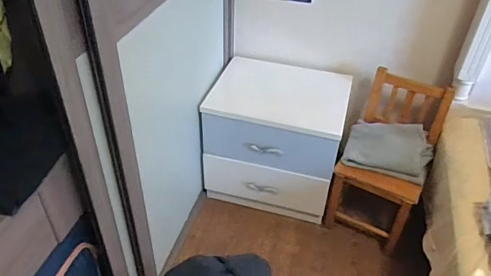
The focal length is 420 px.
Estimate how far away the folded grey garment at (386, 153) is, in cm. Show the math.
Endpoints: (349, 135), (432, 158)
Physical size ≈ 31.0 cm
Size in pixels = √((432 - 349)² + (158 - 135)²) = 86 px
Distance = focal length · physical size / size in pixels = 420 · 31.0 / 86 = 151.4 cm
